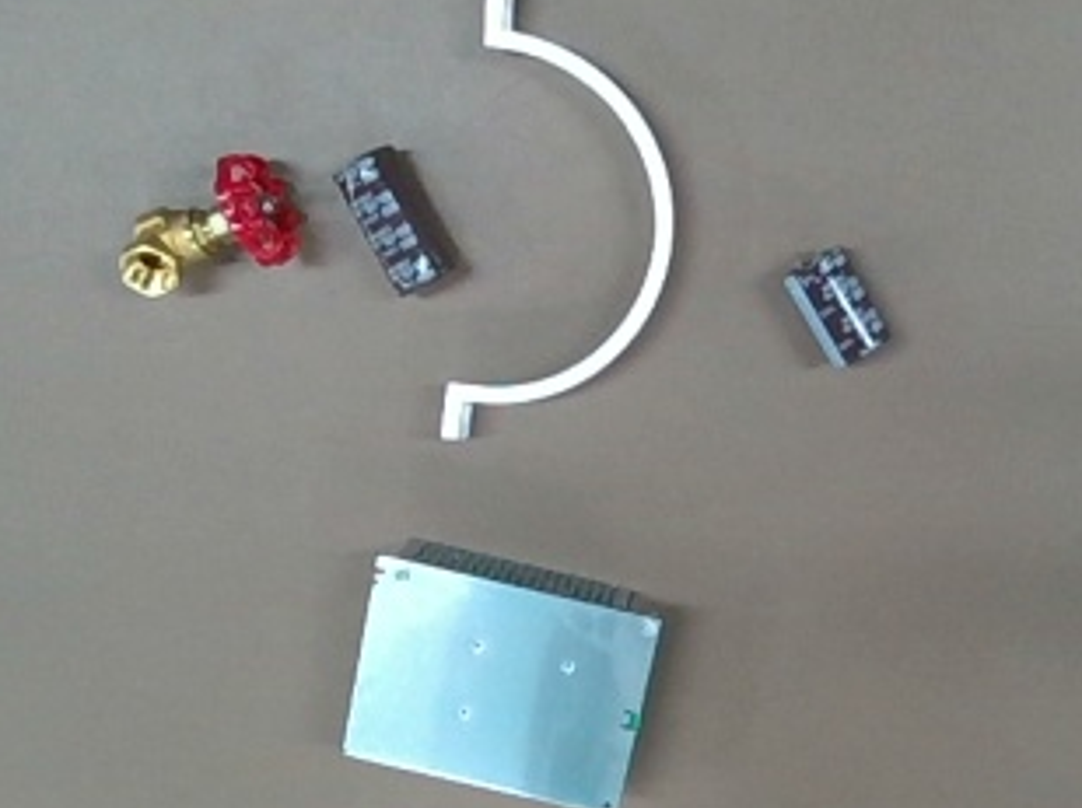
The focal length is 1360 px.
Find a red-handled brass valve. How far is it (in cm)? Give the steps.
Location: (257, 222)
Edges: (130, 242), (292, 199)
Apparent size = √((292 − 130)² + (242 − 199)²) = 168 px
Real size ≈ 7.4 cm
Depth = focal length × real size ÷ apparent size = 1360 × 7.4 ÷ 168 = 59.9 cm
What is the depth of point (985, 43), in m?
0.590
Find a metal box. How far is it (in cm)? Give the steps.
Location: (505, 669)
Edges: (360, 642), (643, 709)
Apparent size = √((643 − 360)² + (709 − 642)²) = 291 px
Real size ≈ 13.2 cm
Depth = focal length × real size ÷ apparent size = 1360 × 13.2 ÷ 291 = 61.7 cm
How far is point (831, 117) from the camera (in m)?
0.599
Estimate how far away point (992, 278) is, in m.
0.608
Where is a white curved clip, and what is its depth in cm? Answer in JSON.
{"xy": [467, 397], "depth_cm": 60.8}
